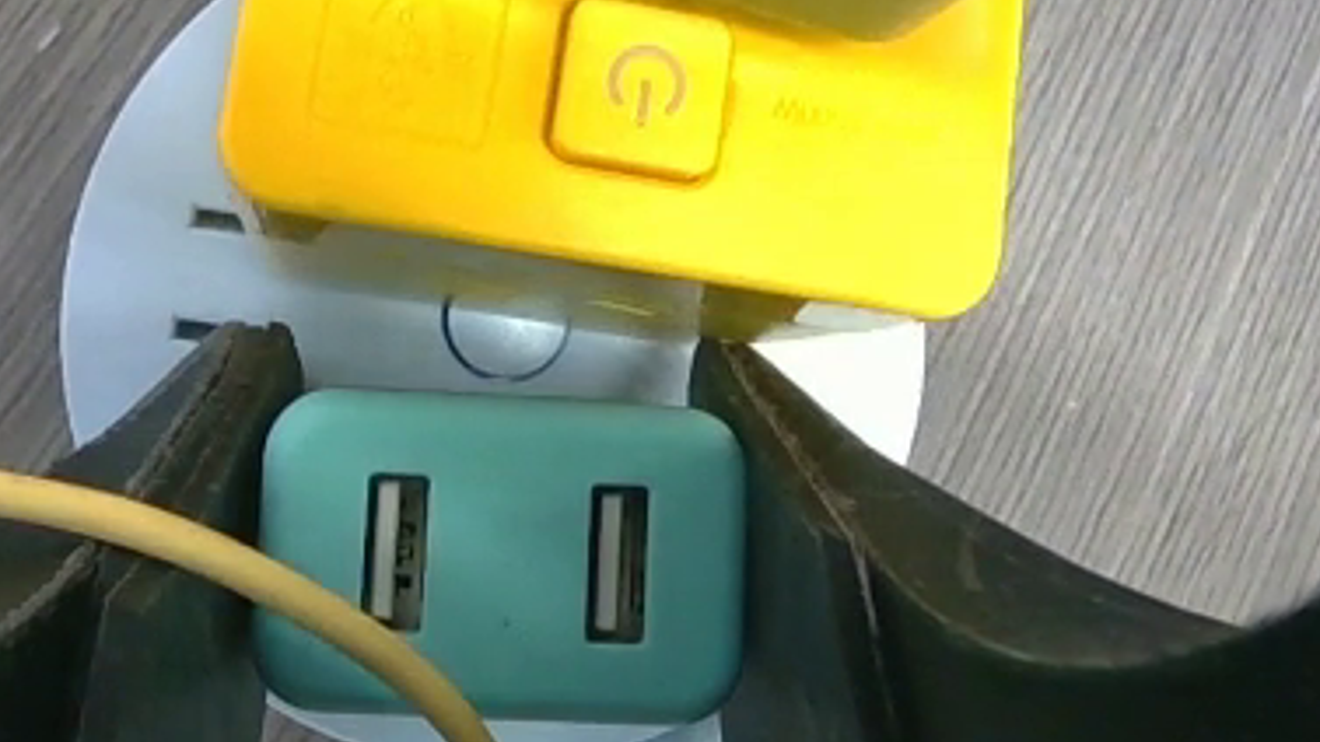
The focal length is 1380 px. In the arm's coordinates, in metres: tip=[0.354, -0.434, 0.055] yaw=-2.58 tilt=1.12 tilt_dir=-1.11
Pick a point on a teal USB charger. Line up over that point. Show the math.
Teal USB charger: at (544, 544)
Spot straight below the gripper: (490, 371)
Gap right in the image ≈ -0.003 m
Gap up in the image ≈ -0.017 m
Image right, in the arm's axes = (cos(yaw), sin(yaw)) = (cos(-2.58), sin(-2.58)) = (-0.846, -0.533)
Image up, in the arm's axes = (-sin(yaw), cos(yaw)) = (0.533, -0.846)
Move = gap right × image right + gap up × image up = -0.003 × (-0.846, -0.533) + (-0.017) × (0.533, -0.846) = (-0.007, 0.016) m
Goal = tip + move = (0.354, -0.434) + (-0.007, 0.016) = (0.347, -0.418) m
Length of the move = √((-0.007)² + 0.016²) = 0.017 m
Lined up before moving (within 0.02 m)? 0.017 < 0.02, so yes
